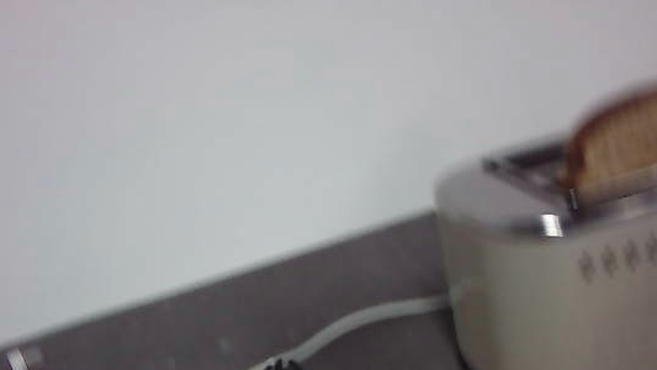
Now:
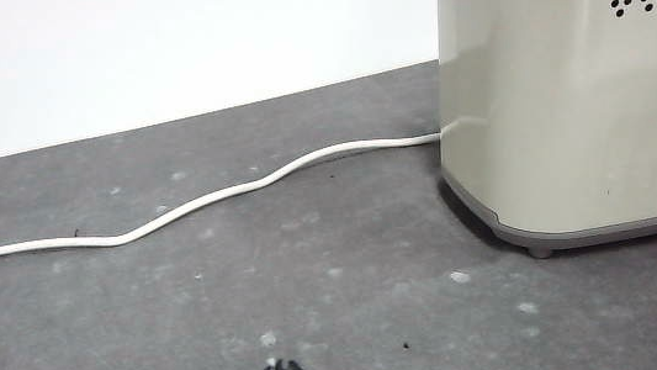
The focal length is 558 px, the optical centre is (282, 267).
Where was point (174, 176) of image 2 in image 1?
[221, 347]
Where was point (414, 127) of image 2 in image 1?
[430, 285]
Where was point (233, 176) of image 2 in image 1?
[274, 344]
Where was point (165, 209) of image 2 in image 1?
out of view
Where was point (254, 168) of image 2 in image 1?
[291, 334]
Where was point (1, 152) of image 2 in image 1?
[64, 322]
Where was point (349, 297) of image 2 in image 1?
out of view
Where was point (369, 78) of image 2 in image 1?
[383, 228]
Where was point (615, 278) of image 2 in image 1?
out of view
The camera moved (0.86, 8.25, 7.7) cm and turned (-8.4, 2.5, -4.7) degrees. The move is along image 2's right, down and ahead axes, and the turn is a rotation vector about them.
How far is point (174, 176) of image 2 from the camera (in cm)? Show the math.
Same point in image 1: (221, 347)
Lens distortion: small
Without the rotation = (221, 347) rotated by (8.4, -2.5, 4.7) degrees = (194, 259)
Parallax in y = 259 − 176 = 83 px
Pixels from centre = 259 − 267 = -8 px
Depth = (focal length × move down − pixels from centre × move ahead) / parallax = (558 × 8.25 − (-8) × 7.7) / 83 = (4603.5 − (-61.6)) / 83 = 4665.1 / 83 = 56.2 cm
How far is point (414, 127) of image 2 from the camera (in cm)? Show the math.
Same point in image 1: (430, 285)
Lens distortion: small
Without the rotation = (430, 285) rotated by (8.4, -2.5, 4.7) degrees = (406, 214)
Parallax in y = 214 − 127 = 87 px
Pixels from centre = 214 − 267 = -53 px
Depth = (focal length × move down − pixels from centre × move ahead) / parallax = (558 × 8.25 − (-53) × 7.7) / 87 = (4603.5 − (-408.1)) / 87 = 5011.6 / 87 = 57.6 cm
